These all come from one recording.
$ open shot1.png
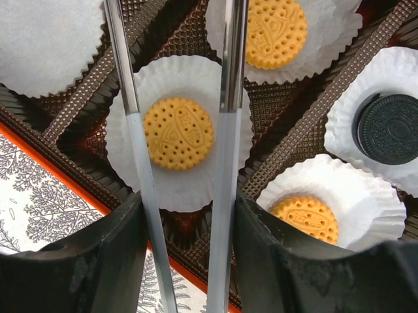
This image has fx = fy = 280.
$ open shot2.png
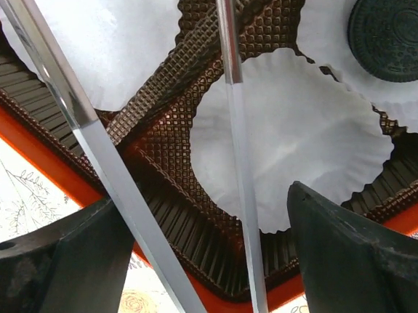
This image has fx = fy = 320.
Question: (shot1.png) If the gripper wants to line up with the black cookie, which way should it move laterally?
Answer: Right

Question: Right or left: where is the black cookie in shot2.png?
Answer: Right

